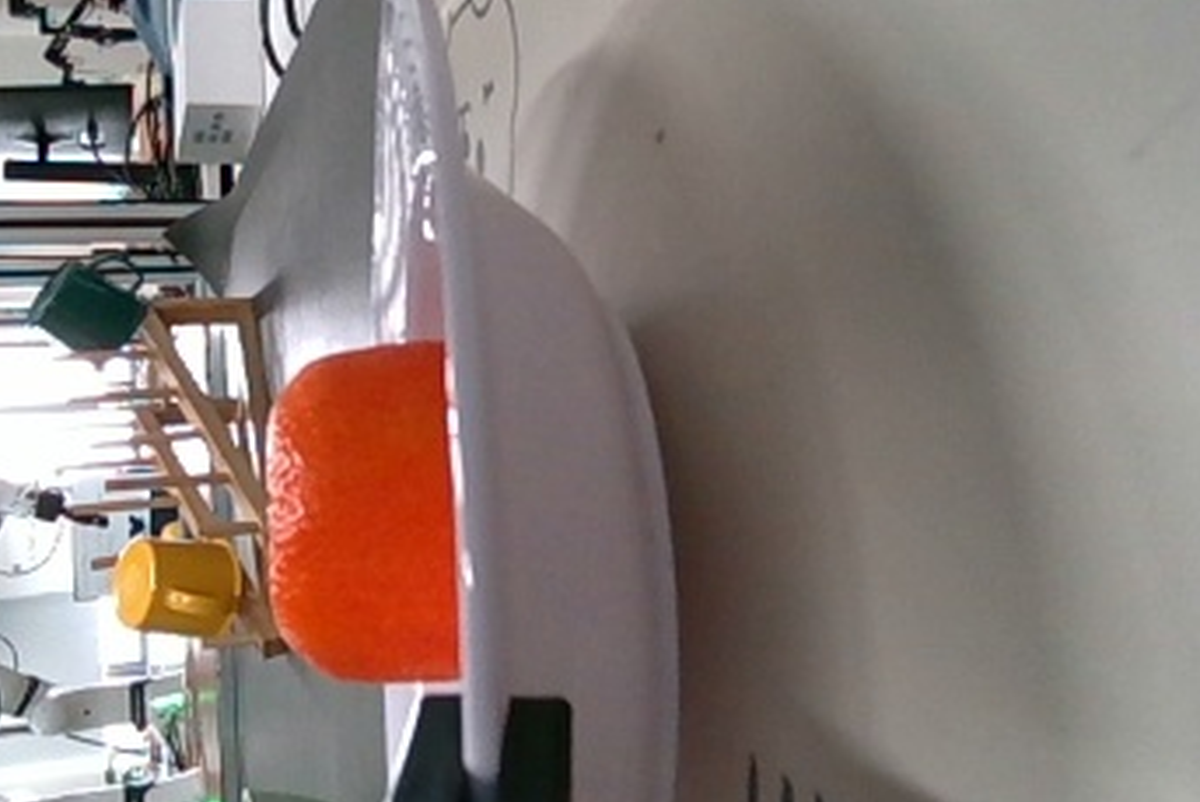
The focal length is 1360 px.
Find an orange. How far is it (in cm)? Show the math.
Location: (369, 513)
Opposite edges: (363, 351), (363, 681)
Size in the image = 681 - 351 = 330 px
Physical size ≈ 6.0 cm
Distance = focal length * physical size / size in the image = 1360 * 6.0 / 330 = 24.7 cm
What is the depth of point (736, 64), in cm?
20.6
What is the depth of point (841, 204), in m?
0.175
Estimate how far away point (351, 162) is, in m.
0.597
